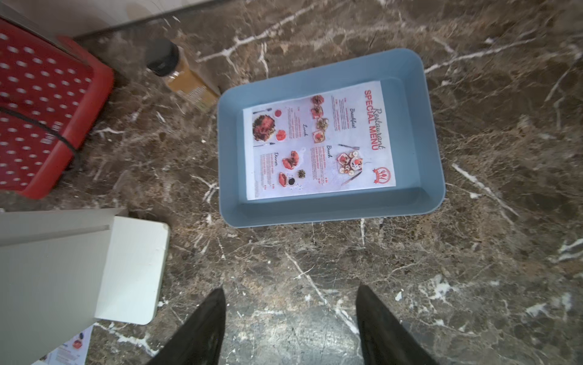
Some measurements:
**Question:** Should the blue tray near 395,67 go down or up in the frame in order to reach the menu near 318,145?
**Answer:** Down

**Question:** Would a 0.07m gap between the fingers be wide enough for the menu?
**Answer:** No

